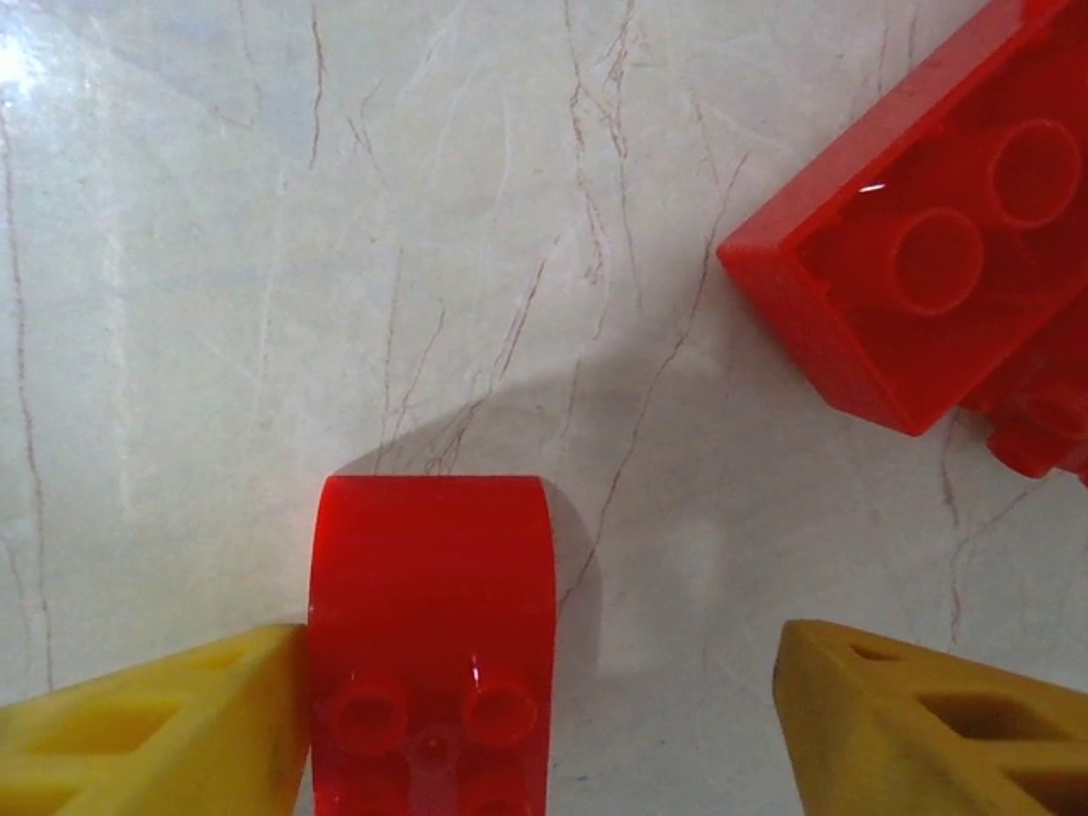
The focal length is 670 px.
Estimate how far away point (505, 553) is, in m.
0.082
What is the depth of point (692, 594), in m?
0.111
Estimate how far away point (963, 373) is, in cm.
8.4
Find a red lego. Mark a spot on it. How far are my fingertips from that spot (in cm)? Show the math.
Where the fingertips would meet: pixel (546, 662), depth ≈ 9.3 cm
Red lego: pixel (432, 573), depth ≈ 7.9 cm
Ahead = object depth - fingertip depth = 7.9 - 9.3 = -1.4 cm
Right of the fingertips ≈ -1.4 cm
Down from the fingertips ≈ -1.6 cm
Total distance = sqrt(ahead^2 + right^2 + down^2) = sqrt((-1.4)^2 + (-1.4)^2 + (-1.6)^2) = 2.5 cm
